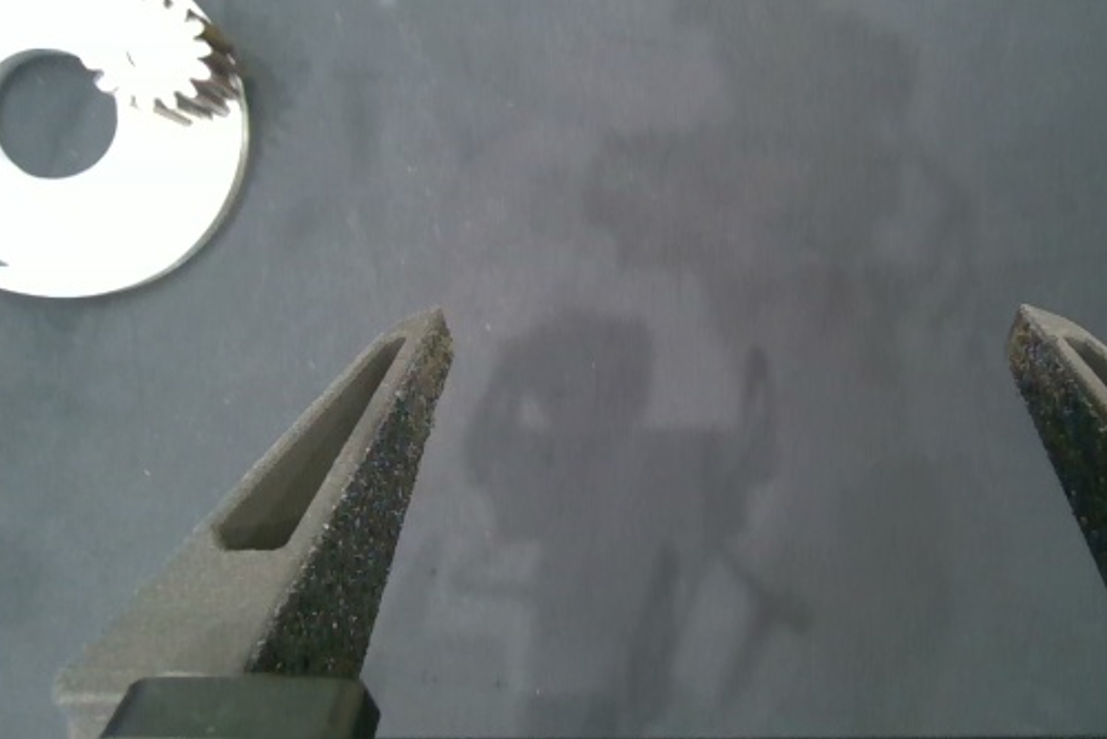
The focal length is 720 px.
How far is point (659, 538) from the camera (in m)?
0.319
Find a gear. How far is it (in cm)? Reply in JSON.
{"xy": [167, 69], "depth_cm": 25.8}
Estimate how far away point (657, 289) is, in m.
0.312
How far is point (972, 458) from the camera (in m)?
0.331
